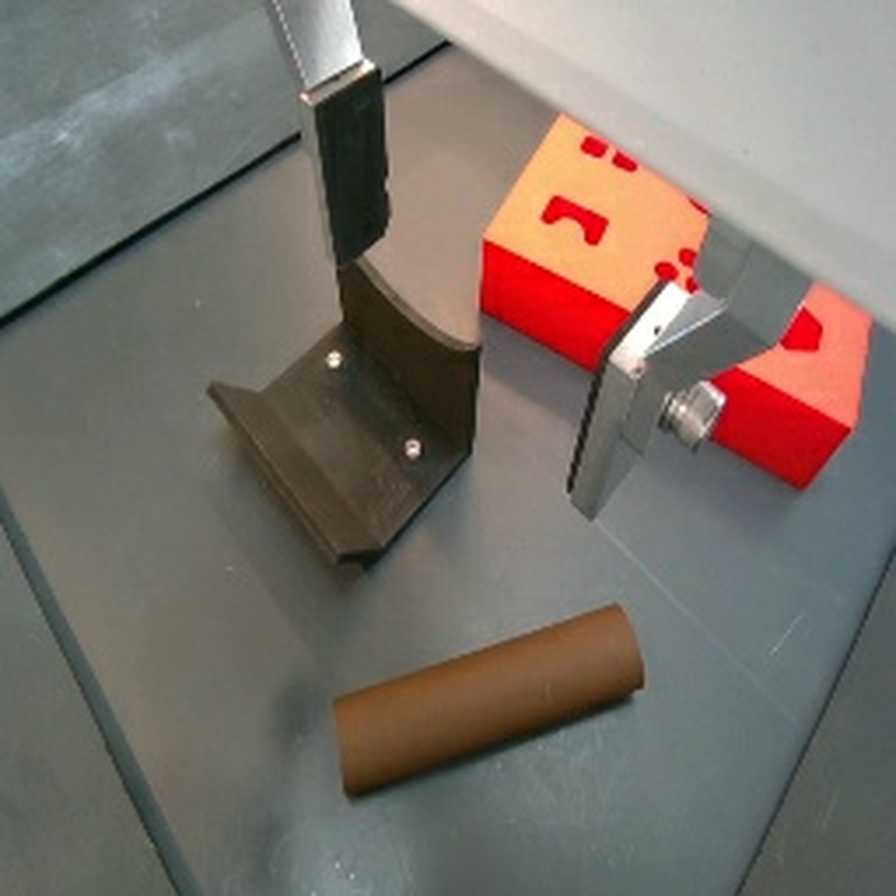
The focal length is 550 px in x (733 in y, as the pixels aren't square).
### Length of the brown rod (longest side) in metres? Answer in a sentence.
The estimated length of the brown rod is 0.148 m.

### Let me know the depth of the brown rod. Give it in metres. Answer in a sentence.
From the look of it, the brown rod is 0.250 m from the camera.

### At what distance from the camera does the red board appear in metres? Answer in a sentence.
Along the camera's viewing axis, the red board is 0.359 m out.

